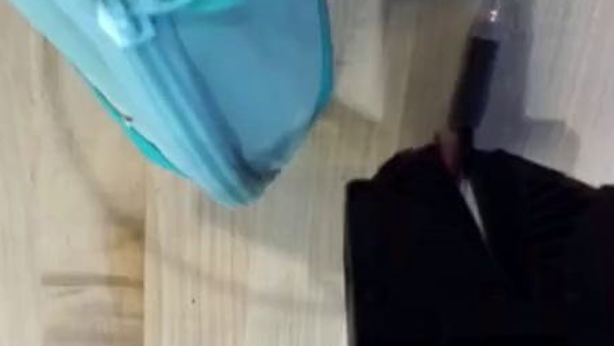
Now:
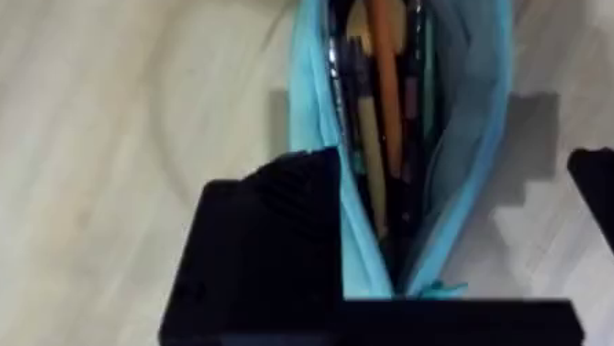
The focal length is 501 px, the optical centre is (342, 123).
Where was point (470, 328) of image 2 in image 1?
on the gripper
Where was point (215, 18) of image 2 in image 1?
out of view
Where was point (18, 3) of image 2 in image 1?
out of view
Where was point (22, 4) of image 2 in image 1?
out of view
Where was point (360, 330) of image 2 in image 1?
on the gripper
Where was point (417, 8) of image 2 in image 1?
out of view
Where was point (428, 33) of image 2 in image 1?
out of view
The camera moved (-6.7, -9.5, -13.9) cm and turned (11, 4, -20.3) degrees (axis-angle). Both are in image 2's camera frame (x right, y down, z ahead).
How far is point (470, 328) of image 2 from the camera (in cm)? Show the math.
In image 1: it moves with the camera, so can't triangulate
Depth ≈ 10.0 cm
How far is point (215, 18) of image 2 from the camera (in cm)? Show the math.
In image 1: out of view, so can't triangulate
Depth ≈ 31.6 cm
